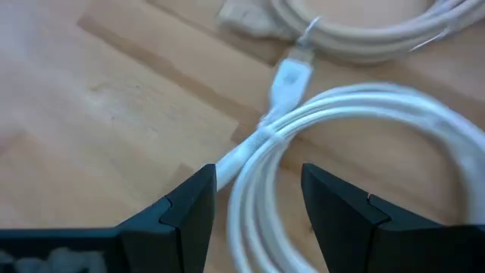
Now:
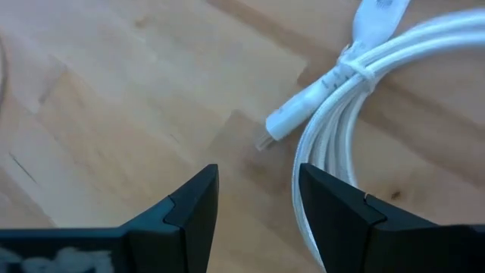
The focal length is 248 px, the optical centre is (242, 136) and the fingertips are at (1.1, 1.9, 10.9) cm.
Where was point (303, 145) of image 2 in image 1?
[235, 194]
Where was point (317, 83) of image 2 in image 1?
[243, 143]
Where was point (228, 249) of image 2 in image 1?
out of view
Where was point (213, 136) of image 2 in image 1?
[162, 187]
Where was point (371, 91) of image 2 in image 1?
[286, 148]
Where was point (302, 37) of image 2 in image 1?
[233, 102]
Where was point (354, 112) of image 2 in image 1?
[274, 165]
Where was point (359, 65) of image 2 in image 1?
[273, 130]
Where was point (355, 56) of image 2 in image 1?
[271, 122]
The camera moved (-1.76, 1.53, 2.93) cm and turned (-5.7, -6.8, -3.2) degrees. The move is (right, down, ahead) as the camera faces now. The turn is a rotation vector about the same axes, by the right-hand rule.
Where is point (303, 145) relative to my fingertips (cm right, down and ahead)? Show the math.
Match in image 1: (235, 194)
Lens distortion: small
Without the rotation = (235, 194) rotated by (5.7, 6.8, 3.2) degrees = (262, 169)
Shift in x = 262 − 303 = -41 px
Pixels from centre = 262 − 242 = 20 px
Depth = (focal length × move right − pixels from centre × move ahead) / shift = (248 × (-1.76) − 20 × 2.93) / (-41) = (-436.48 − 58.6) / (-41) = -495.08 / (-41) = 12.1 cm
Right of the camera = (x − centre x) × depth / focal length = (303 − 242) × 12.1 / 248 = 3.0 cm
Down from the camera = (y − centre y) × depth / focal length = (145 − 136) × 12.1 / 248 = 0.4 cm
From the fingertips = (right, down, depth) − fingertips = (3.0, 0.4, 12.1) − (1.1, 1.9, 10.9) = (1.9, -1.5, 1.2) cm
Between the fingers? no
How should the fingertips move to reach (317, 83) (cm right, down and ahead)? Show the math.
Match in image 1: (243, 143)
Lens distortion: small
Without the rotation = (243, 143) rotated by (5.7, 6.8, 3.2) degrees = (273, 119)
Shift in x = 273 − 317 = -44 px
Pixels from centre = 273 − 242 = 31 px
Depth = (focal length × move right − pixels from centre × move ahead) / shift = (248 × (-1.76) − 31 × 2.93) / (-44) = (-436.48 − 90.83) / (-44) = -527.31 / (-44) = 12.0 cm
Right of the camera = (x − centre x) × depth / focal length = (317 − 242) × 12.0 / 248 = 3.6 cm
Down from the camera = (y − centre y) × depth / focal length = (83 − 136) × 12.0 / 248 = -2.6 cm
From the fingertips = (right, down, depth) − fingertips = (3.6, -2.6, 12.0) − (1.1, 1.9, 10.9) = (2.5, -4.5, 1.1) cm
Between the fingers? no
